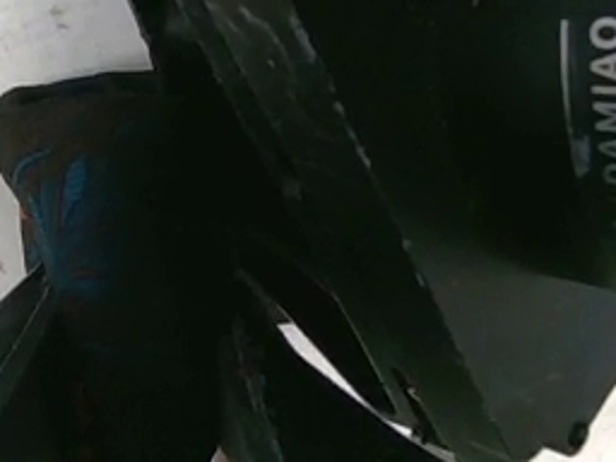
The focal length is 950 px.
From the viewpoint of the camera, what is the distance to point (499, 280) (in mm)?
94

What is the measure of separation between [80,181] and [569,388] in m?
0.067

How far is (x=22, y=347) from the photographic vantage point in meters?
0.105

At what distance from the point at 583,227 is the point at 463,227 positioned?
0.011 metres

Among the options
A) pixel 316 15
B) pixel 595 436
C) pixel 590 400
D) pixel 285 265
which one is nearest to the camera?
pixel 316 15

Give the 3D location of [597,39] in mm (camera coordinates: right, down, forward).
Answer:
(21, -14, 72)

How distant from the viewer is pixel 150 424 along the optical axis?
0.418 ft

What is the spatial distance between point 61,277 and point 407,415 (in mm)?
49

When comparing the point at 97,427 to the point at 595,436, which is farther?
the point at 595,436

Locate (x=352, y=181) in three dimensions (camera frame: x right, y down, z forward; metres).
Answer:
(0.004, -0.004, 0.082)

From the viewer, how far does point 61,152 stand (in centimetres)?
13.0

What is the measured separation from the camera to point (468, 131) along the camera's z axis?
83 millimetres

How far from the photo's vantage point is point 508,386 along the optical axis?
99mm

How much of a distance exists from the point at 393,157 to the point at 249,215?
70 millimetres

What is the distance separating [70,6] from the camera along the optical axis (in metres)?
0.186

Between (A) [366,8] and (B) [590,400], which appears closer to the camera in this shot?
(A) [366,8]

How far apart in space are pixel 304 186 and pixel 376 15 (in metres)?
0.020

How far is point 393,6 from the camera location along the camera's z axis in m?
0.077

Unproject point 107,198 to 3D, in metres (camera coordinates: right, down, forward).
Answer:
(-0.027, -0.004, 0.127)

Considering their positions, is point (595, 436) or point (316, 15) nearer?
point (316, 15)

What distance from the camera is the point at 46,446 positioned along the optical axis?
0.114m

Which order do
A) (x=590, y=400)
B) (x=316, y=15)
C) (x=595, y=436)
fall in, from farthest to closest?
(x=595, y=436), (x=590, y=400), (x=316, y=15)
